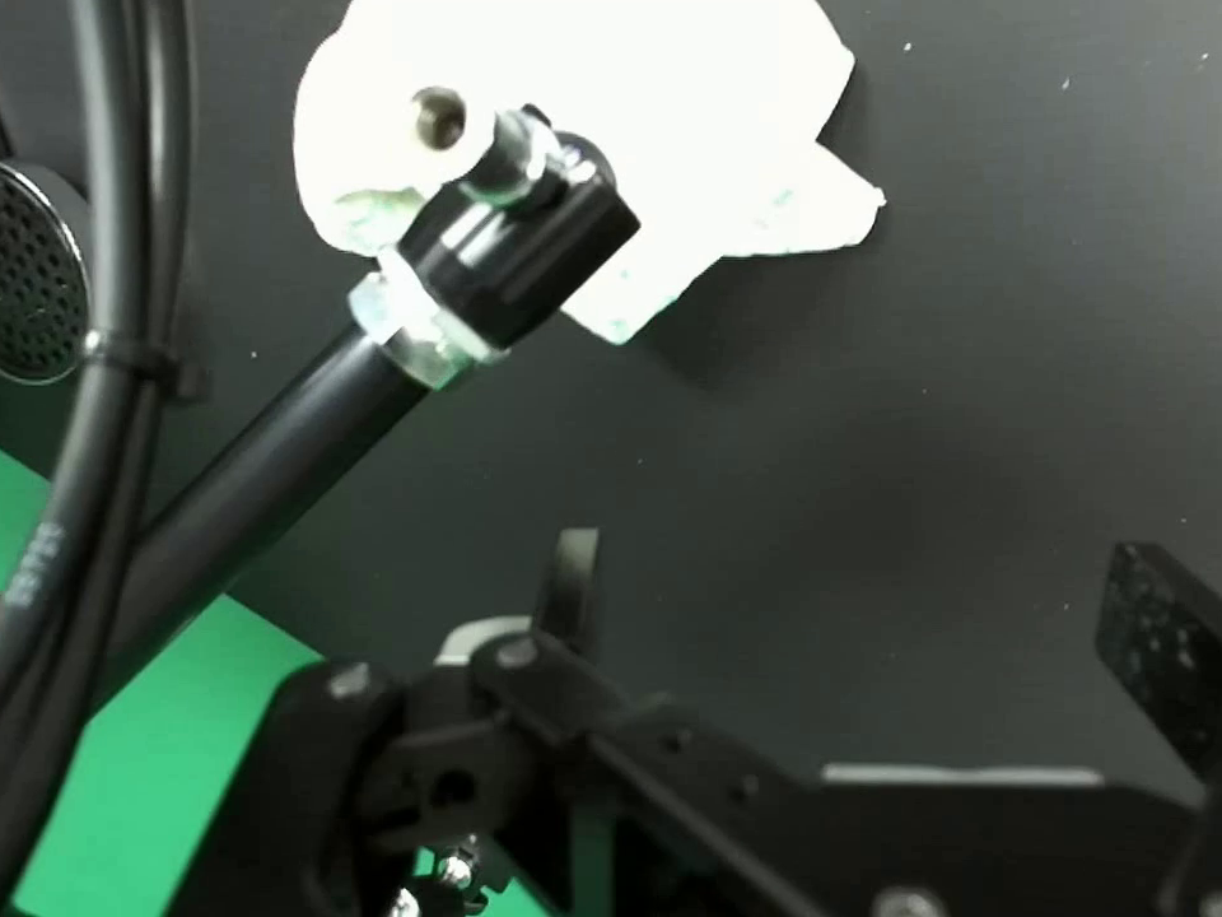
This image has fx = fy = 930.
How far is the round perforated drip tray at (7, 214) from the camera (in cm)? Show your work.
True size ≈ 9.0 cm
Edge pixels: (3, 163), (3, 375)
Apparent size = 375 − 163 = 212 px
Distance = focal length × true size ÷ apparent size = 930 × 9.0 ÷ 212 = 39.5 cm
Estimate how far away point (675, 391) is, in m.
0.338
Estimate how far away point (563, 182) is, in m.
0.161
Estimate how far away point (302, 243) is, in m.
0.366
